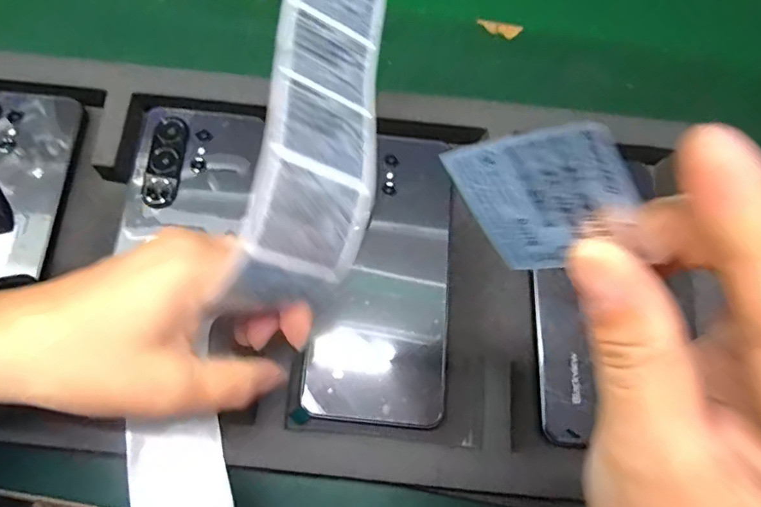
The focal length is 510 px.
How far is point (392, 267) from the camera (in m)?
0.289
